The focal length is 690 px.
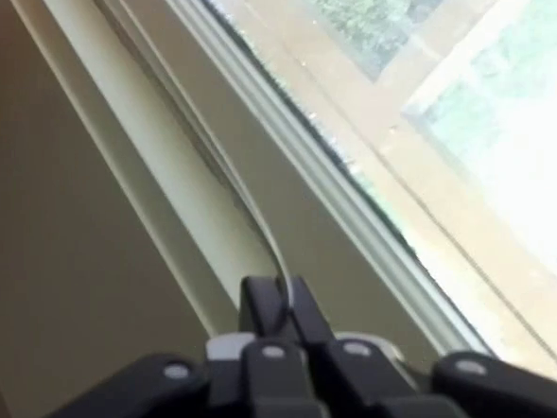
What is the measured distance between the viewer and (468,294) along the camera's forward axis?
1.017 feet

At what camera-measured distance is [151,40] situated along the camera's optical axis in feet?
1.276

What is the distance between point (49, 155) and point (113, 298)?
0.090 m

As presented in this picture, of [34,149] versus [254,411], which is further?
[34,149]

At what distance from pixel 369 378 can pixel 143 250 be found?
0.655 feet

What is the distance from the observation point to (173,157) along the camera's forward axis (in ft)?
1.123

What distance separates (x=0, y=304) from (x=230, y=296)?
15.3 centimetres

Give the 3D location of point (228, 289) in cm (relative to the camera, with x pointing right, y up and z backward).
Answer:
(-2.1, -3.4, -29.3)

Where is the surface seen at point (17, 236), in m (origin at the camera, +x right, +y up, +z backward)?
(-0.141, -0.015, -0.360)

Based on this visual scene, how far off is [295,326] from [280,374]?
2.2 centimetres

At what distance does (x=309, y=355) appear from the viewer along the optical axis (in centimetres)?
13.7

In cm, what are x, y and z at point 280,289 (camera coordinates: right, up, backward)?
(0.0, -1.9, -16.1)

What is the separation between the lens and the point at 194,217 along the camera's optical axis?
0.317m

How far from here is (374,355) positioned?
0.432 ft

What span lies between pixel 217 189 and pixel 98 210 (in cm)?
5.9

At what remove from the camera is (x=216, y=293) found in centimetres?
29.1

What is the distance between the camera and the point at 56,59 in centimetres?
36.4

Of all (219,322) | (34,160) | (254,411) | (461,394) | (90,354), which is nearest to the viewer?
(254,411)

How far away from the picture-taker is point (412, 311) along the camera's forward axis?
293 mm

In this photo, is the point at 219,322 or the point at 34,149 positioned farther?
the point at 34,149

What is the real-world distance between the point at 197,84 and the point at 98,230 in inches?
3.84

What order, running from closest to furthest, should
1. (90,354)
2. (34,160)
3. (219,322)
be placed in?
(219,322), (90,354), (34,160)
